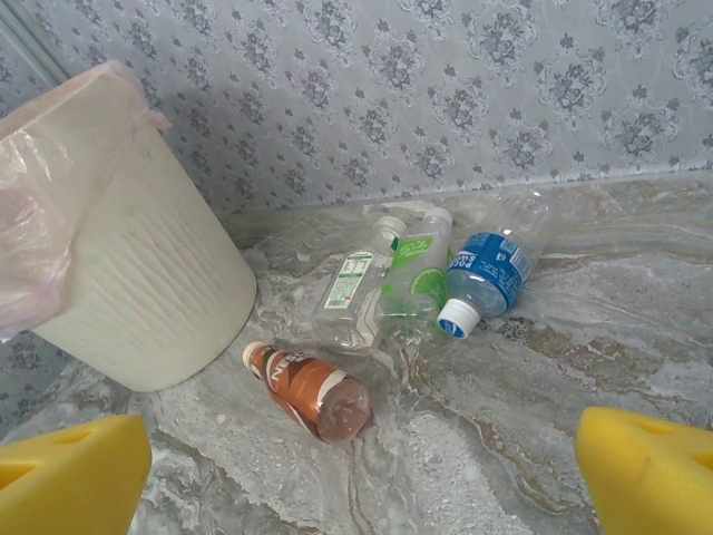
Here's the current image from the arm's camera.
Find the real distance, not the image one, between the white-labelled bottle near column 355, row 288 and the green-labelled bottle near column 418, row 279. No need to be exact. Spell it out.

Sixty millimetres

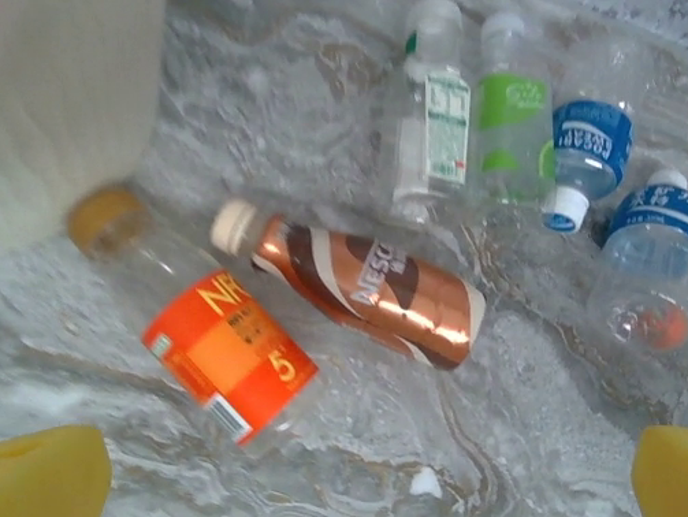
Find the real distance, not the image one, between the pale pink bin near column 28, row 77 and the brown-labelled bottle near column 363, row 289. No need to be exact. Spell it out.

One hundred eighty-six millimetres

